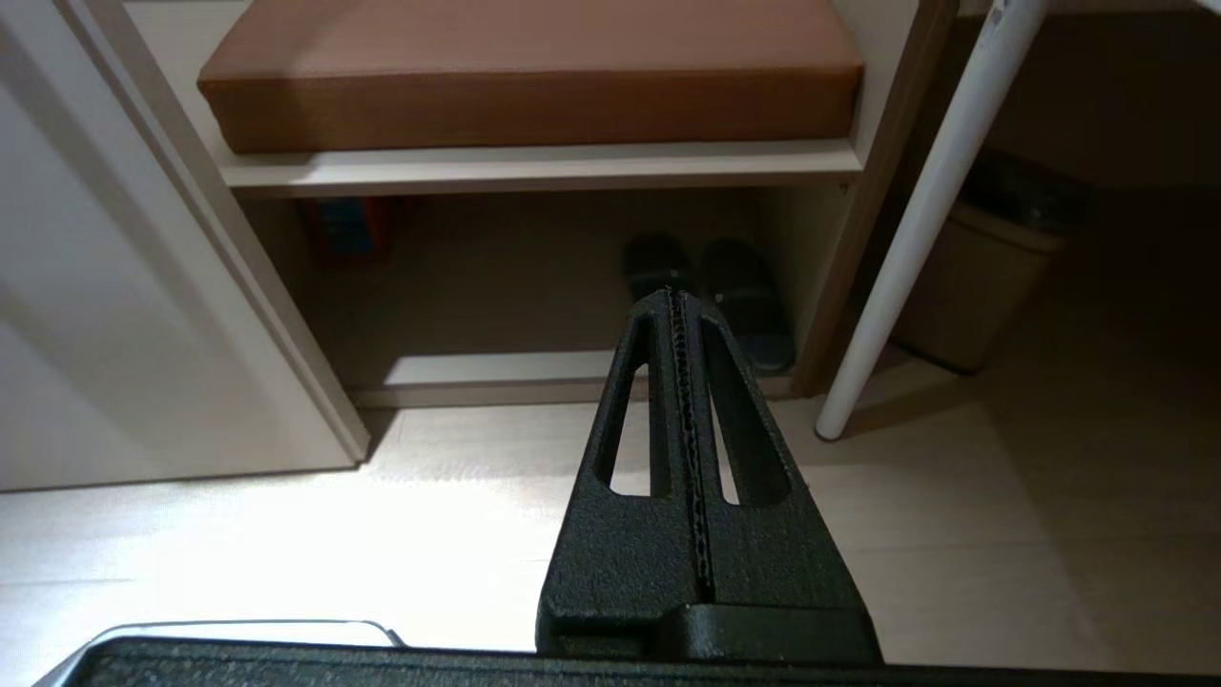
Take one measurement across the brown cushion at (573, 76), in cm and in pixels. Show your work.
Real span ~ 66.8 cm
Edge pixels: (199, 76), (859, 76)
Span in the image = 859 - 199 = 660 px
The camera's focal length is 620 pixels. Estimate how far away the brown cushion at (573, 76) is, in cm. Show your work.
Distance from the camera = focal length * real span / span in the image = 620 * 66.8 / 660 = 62.8 cm
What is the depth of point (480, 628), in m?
0.767
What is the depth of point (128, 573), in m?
0.797
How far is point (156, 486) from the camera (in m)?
0.877
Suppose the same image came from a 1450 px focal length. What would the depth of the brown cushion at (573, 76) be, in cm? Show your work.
Distance from the camera = focal length * real span / span in the image = 1450 * 66.8 / 660 = 146.8 cm
